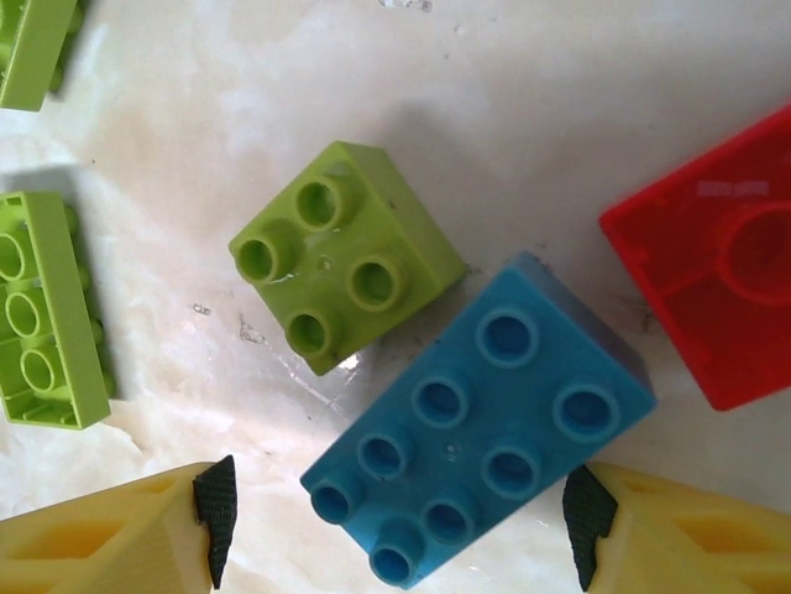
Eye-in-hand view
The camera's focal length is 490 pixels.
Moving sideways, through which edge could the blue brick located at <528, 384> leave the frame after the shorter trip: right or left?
right
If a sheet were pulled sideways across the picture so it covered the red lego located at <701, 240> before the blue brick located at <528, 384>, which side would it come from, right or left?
right
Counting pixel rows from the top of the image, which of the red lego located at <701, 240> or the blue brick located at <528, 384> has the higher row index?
the blue brick
